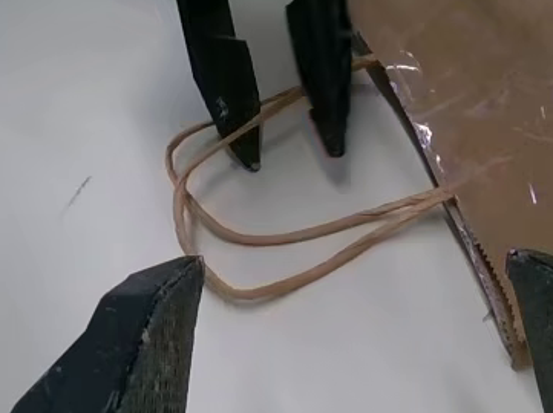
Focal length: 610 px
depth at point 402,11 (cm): 24.4
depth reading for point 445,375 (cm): 17.8
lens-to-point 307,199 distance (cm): 22.1
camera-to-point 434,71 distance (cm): 22.8
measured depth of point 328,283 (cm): 19.9
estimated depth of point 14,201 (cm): 22.6
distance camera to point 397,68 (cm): 24.0
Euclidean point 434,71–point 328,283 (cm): 9.3
